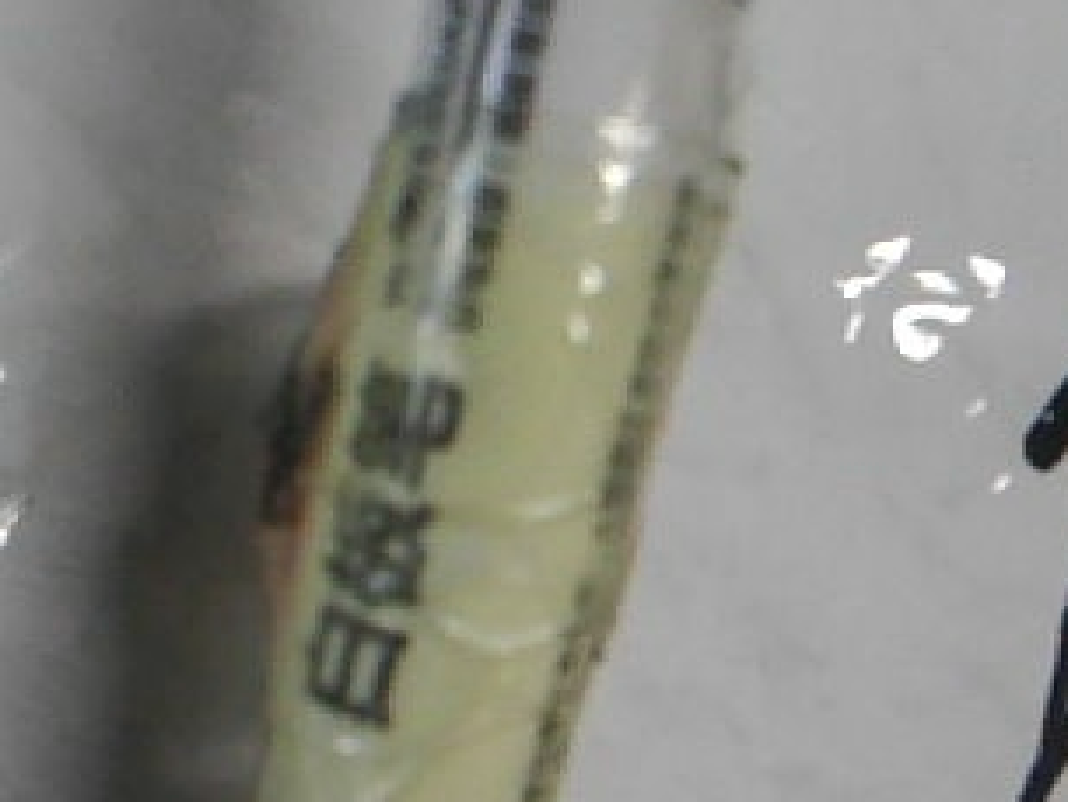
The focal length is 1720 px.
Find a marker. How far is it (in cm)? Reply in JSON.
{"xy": [523, 264], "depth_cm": 7.8}
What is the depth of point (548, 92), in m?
0.077
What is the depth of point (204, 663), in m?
0.120
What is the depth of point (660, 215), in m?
0.078
